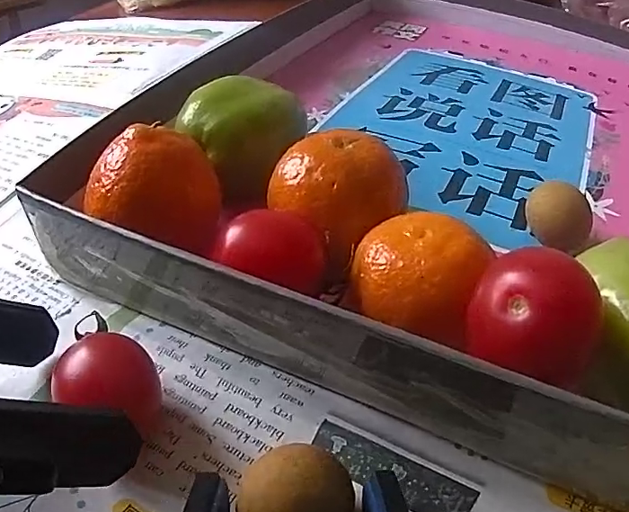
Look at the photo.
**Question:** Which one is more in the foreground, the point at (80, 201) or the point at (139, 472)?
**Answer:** The point at (139, 472), by the look of it.

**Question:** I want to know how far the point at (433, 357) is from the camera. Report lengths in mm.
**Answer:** Approximately 110 mm.

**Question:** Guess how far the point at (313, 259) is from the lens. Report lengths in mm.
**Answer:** About 136 mm.

